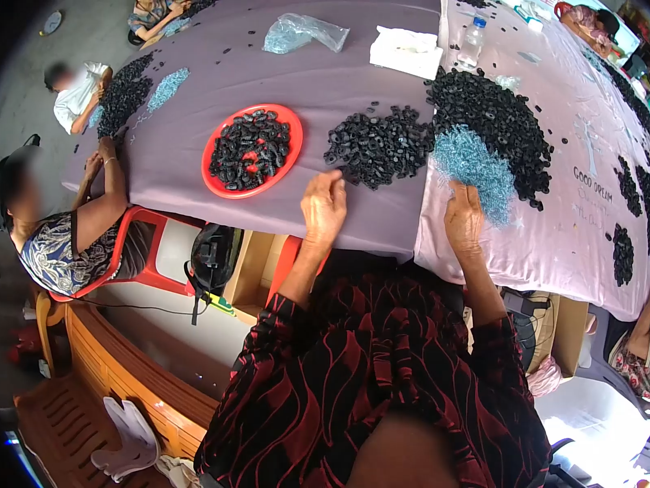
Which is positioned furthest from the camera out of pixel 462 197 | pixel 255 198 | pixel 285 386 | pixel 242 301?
pixel 242 301

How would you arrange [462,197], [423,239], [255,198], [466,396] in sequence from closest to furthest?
[466,396], [462,197], [423,239], [255,198]

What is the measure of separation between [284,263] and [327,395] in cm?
28.9

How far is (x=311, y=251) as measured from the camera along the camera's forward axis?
1.299 feet

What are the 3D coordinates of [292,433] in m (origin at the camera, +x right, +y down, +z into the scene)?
(-0.032, 0.162, 0.169)

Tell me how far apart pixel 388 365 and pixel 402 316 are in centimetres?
11.9

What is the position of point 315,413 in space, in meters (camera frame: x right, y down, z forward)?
(-0.012, 0.154, 0.190)

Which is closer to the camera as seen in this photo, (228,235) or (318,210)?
(318,210)

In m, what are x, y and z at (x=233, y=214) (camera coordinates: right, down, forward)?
(-0.182, -0.059, 0.471)

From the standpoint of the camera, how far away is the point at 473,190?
0.37 m

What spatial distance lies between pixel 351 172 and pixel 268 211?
169mm

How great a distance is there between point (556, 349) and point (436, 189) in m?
0.79

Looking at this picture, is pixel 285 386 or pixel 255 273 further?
pixel 255 273

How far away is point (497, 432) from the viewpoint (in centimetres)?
14.7

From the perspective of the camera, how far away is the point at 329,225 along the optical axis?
38.8 centimetres

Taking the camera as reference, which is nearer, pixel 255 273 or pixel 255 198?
pixel 255 198

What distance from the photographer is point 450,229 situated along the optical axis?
1.245 ft

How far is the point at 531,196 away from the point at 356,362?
1.609 ft

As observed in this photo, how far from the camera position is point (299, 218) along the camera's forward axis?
459mm

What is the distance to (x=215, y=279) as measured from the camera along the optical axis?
0.93 meters

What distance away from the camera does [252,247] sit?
880 mm

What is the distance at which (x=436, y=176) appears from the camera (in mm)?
435

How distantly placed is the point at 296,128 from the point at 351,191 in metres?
0.18
